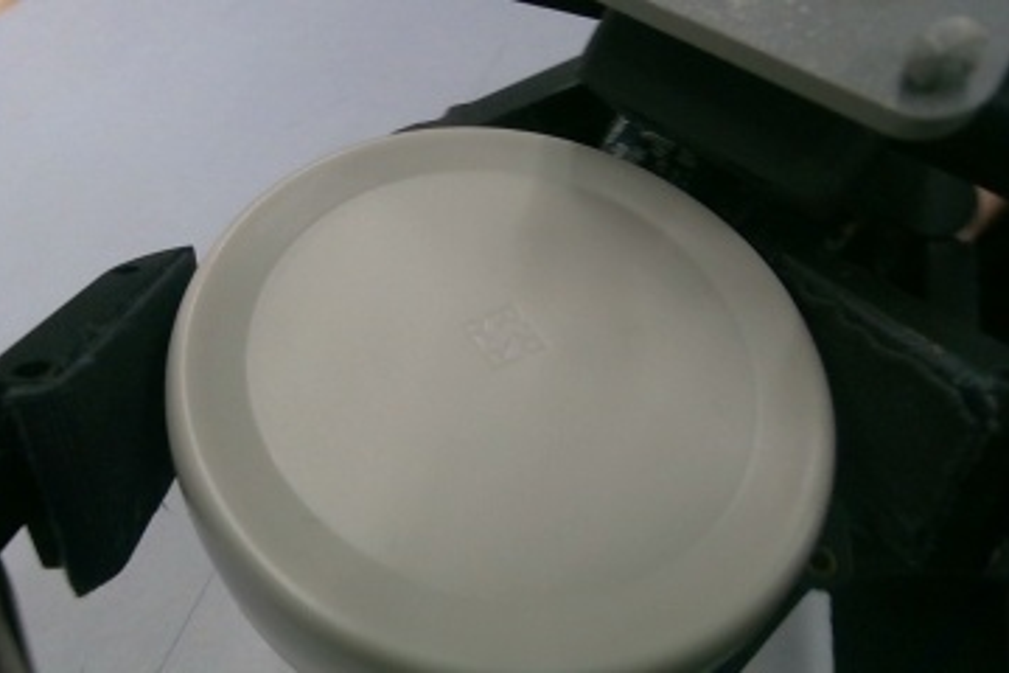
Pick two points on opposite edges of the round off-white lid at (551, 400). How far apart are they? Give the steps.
Actual size ≈ 7.7 cm
Opposite edges: (169, 400), (828, 400)
Size in the image = 828 − 169 = 659 px
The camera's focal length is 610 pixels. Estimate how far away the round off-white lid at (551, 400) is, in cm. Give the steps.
Depth = focal length × actual size / size in the image = 610 × 7.7 / 659 = 7.1 cm
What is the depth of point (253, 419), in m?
0.068
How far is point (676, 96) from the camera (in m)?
0.090
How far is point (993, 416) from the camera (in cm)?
6.0
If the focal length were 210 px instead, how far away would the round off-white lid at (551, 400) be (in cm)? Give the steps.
Depth = focal length × actual size / size in the image = 210 × 7.7 / 659 = 2.5 cm
